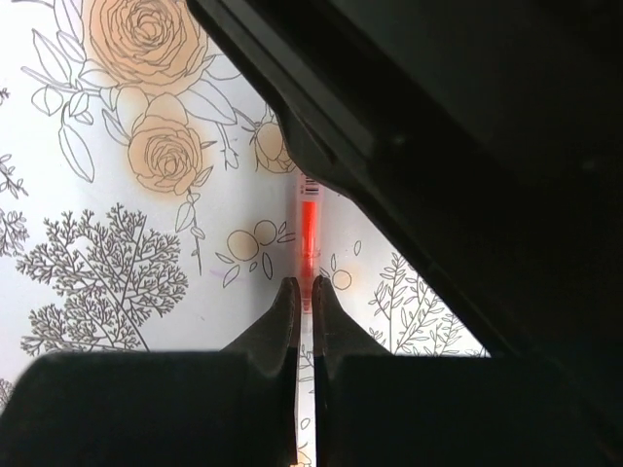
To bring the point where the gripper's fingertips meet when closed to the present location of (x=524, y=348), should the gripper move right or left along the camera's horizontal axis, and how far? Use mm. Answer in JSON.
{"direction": "right", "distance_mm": 27}

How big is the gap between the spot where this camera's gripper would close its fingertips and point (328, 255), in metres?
0.015

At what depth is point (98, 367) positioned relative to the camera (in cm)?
3.4

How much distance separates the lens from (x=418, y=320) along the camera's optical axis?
16.5 cm

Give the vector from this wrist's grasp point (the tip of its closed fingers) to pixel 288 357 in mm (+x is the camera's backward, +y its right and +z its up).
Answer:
(74, -3, -4)

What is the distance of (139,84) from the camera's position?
5.14 inches

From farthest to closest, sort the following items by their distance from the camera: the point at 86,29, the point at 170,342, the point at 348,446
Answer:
the point at 170,342 > the point at 86,29 > the point at 348,446

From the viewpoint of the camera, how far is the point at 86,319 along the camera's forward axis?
148 mm

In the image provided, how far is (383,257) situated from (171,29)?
4.44 inches

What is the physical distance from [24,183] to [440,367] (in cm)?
15.4

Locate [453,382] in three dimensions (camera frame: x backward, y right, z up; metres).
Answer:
(-0.032, 0.012, -0.012)

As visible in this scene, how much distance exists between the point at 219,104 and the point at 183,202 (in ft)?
0.124

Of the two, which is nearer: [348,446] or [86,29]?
[348,446]

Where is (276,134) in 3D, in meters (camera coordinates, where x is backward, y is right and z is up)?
(-0.140, -0.013, 0.038)

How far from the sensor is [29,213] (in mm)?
136

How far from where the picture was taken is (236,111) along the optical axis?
136mm

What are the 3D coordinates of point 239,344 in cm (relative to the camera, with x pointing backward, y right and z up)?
(-8.3, -1.6, -2.3)

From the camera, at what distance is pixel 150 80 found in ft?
0.428

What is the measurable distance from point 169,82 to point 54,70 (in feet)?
0.122

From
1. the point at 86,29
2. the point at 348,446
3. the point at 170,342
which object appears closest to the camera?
the point at 348,446

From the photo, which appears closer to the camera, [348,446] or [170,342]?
[348,446]

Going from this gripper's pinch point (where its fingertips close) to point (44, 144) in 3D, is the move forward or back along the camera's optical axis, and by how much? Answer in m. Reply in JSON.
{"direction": "back", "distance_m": 0.018}

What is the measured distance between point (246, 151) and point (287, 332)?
7.5cm

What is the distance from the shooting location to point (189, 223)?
144 millimetres

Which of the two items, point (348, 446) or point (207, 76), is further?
point (207, 76)

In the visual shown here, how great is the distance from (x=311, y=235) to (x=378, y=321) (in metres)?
0.048

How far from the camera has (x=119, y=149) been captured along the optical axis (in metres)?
0.135
